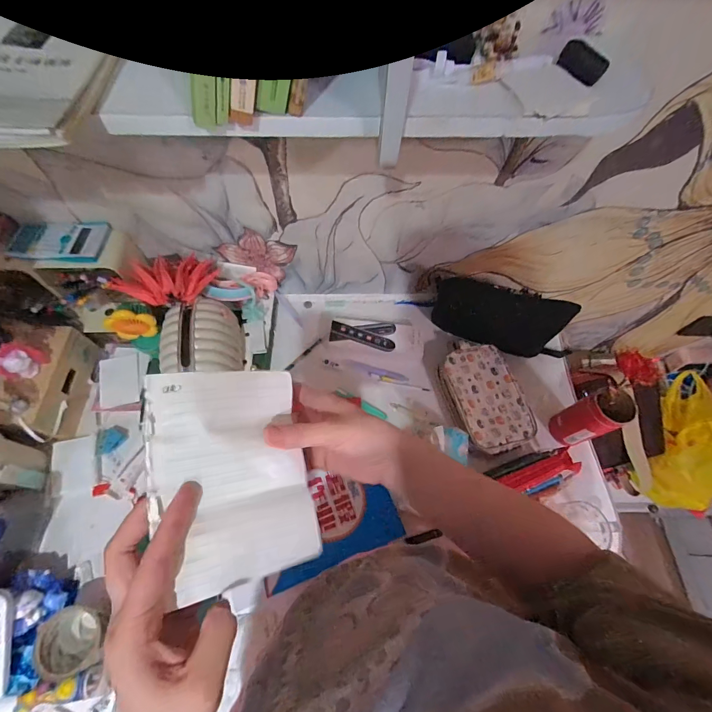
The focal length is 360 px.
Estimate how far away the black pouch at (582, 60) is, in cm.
35.7
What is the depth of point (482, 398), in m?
0.683
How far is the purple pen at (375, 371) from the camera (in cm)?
75.2
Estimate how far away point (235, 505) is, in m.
0.274
